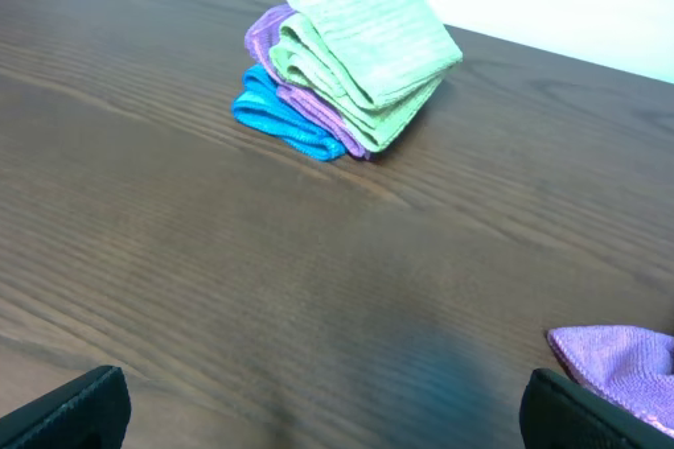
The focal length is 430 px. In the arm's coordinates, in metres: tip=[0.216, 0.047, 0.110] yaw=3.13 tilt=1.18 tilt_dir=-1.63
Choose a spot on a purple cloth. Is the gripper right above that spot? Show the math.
Purple cloth: pixel (669, 377)
Where the gripper would land: below the image
Gap right in the image ≈ 0.179 m
Gap up in the image ≈ 0.048 m
Image right, in the arm's axes = (cos(yaw), sin(yaw)) = (cos(3.13), sin(3.13)) = (-1.000, 0.012)
Image up, in the arm's axes = (-sin(yaw), cos(yaw)) = (-0.012, -1.000)
Move = gap right × image right + gap up × image up = 0.179 × (-1.000, 0.012) + 0.048 × (-0.012, -1.000) = (-0.180, -0.046) m
Target = tip + move = (0.216, 0.047) + (-0.180, -0.046) = (0.036, 0.001) m
Length of the move = √((-0.180)² + (-0.046)²) = 0.186 m
Lined up (within 0.02 m)? 0.186 ≥ 0.02, so no
